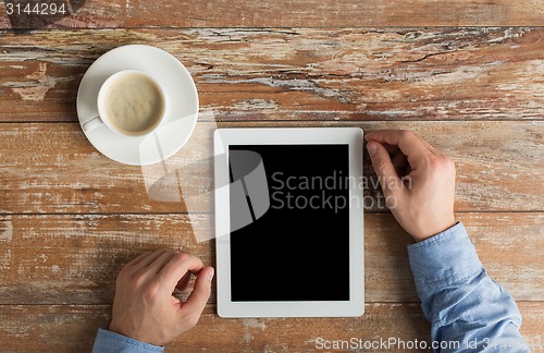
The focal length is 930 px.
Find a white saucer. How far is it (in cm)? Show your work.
Location: (172, 89)
Edge pixels: (119, 47), (163, 159)
Apparent span = sqrt((163 - 119)^2 + (159 - 47)^2) = 120 px
True span ≈ 15.2 cm
Depth = focal length * true span / apparent span = 930 * 15.2 / 120 = 117.8 cm
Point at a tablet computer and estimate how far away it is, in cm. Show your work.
Location: (288, 221)
Edge pixels: (286, 128), (293, 315)
Apparent span = sqrt((293 - 286)^2 + (315 - 128)^2) = 187 px
True span ≈ 24.1 cm
Depth = focal length * true span / apparent span = 930 * 24.1 / 187 = 119.9 cm
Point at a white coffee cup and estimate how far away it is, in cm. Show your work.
Location: (130, 105)
Edge pixels: (83, 124), (164, 94)
Apparent span = sqrt((164 - 83)^2 + (124 - 94)^2) = 86 px
True span ≈ 10.8 cm
Depth = focal length * true span / apparent span = 930 * 10.8 / 86 = 116.8 cm
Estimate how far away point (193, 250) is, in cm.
120.6
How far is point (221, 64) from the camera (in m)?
1.197
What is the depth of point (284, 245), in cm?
119.7
